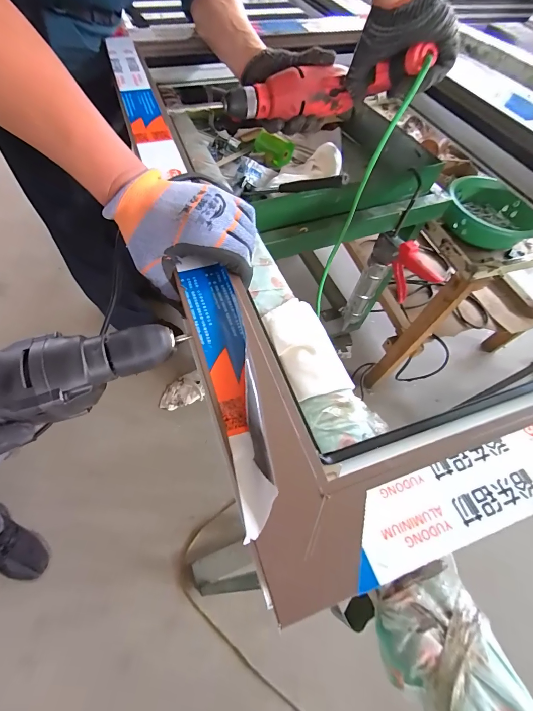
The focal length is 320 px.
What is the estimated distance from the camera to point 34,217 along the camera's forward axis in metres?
1.959

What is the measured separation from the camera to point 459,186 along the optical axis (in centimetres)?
85.0

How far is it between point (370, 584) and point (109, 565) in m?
0.978

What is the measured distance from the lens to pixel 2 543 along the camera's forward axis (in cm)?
83.1

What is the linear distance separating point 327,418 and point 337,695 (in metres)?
0.842

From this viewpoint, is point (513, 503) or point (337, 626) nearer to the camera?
point (513, 503)

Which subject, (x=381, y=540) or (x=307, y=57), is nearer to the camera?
(x=381, y=540)

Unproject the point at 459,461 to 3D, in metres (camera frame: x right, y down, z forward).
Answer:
(0.125, 0.068, 0.228)

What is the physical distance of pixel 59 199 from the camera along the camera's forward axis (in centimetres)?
65.0

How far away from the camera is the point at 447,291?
0.817 m

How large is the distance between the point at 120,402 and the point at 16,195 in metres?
1.790

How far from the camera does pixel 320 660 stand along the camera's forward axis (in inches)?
30.99

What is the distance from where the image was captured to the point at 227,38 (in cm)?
53.1

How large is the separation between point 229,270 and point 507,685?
33.9 cm

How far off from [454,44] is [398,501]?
521 millimetres

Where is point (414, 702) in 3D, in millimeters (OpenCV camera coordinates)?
(287, 680, 709)

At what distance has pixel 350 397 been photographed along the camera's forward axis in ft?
1.031

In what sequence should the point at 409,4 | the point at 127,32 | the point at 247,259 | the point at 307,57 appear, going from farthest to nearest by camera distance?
the point at 127,32 → the point at 307,57 → the point at 409,4 → the point at 247,259

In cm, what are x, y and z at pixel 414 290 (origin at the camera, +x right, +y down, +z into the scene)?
(52.6, -24.1, 120.0)

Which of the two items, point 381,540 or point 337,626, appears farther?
point 337,626

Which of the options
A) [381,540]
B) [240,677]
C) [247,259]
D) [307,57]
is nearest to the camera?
[381,540]

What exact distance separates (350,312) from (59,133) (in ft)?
2.658

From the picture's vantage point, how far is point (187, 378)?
46.71 inches
